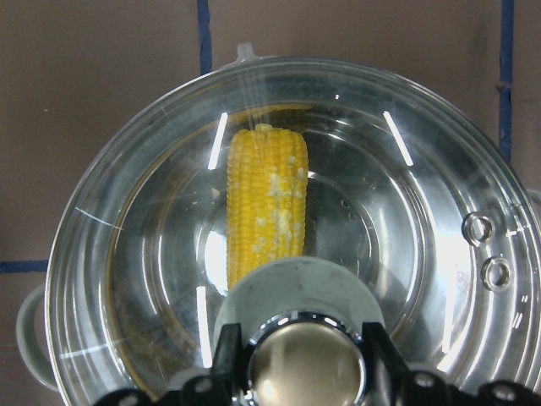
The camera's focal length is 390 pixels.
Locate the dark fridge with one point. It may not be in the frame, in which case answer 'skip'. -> skip
